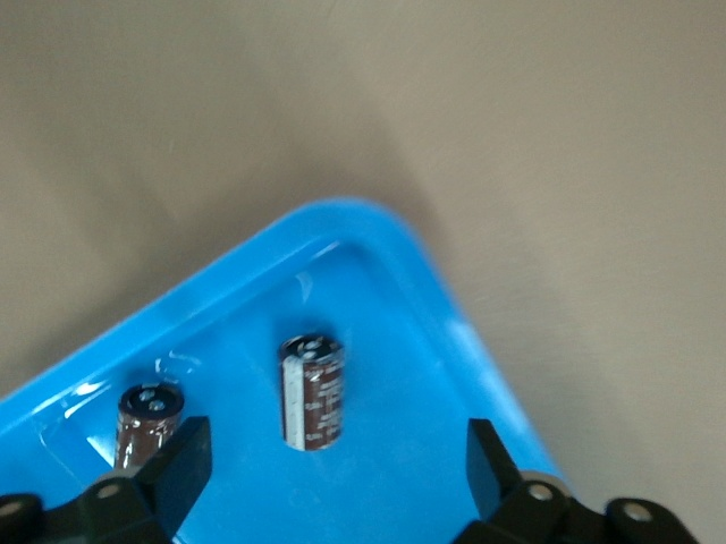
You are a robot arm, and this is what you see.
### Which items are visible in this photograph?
The photograph shows a blue tray, brown cylindrical capacitors and black gripper fingers on a beige surface.

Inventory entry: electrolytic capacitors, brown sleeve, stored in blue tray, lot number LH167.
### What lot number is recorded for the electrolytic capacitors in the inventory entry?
LH167

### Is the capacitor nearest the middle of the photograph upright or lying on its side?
It appears to be standing upright, with its top end visible.

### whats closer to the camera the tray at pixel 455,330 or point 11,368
the tray at pixel 455,330

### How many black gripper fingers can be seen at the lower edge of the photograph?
Two gripper fingers

